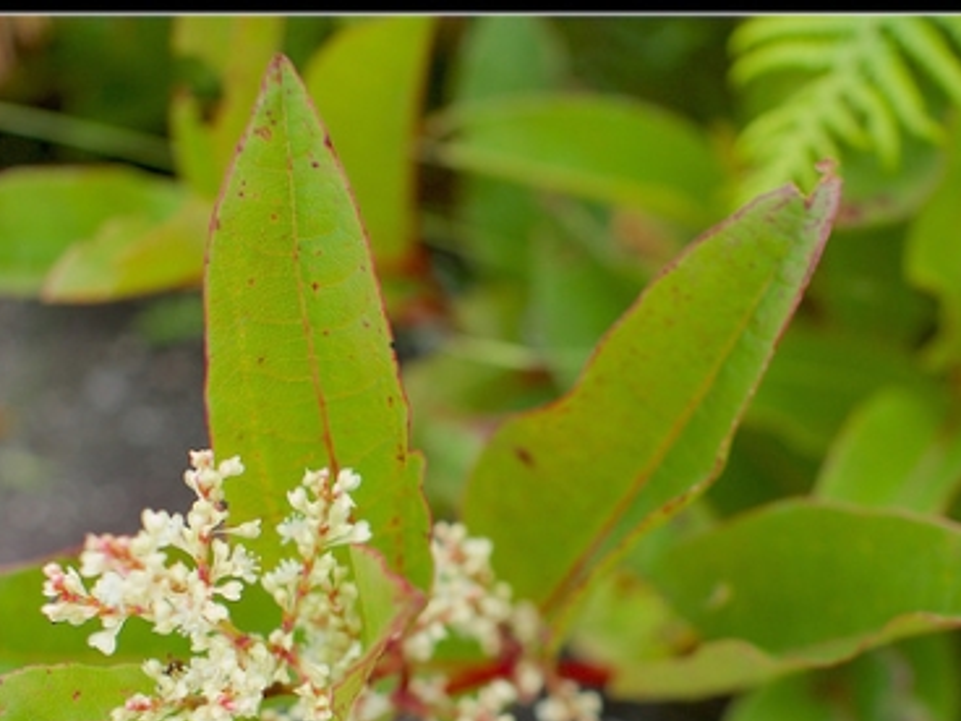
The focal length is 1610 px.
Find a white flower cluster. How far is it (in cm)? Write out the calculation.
Pixel: (309, 630)
Edge pixels: (48, 573), (596, 698)
Size in the image = √((596 − 48)² + (698 − 573)²) = 562 px
Real size ≈ 9.1 cm
Depth = focal length × real size ÷ size in the image = 1610 × 9.1 ÷ 562 = 26.1 cm
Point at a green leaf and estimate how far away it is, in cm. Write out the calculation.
Pixel: (304, 335)
Edge pixels: (272, 64), (419, 586)
Size in the image = √((419 − 272)² + (586 − 64)²) = 542 px
Real size ≈ 8.9 cm
Depth = focal length × real size ÷ size in the image = 1610 × 8.9 ÷ 542 = 26.4 cm
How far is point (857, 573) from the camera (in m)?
0.306
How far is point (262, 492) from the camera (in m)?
0.273
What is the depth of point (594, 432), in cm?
30.0
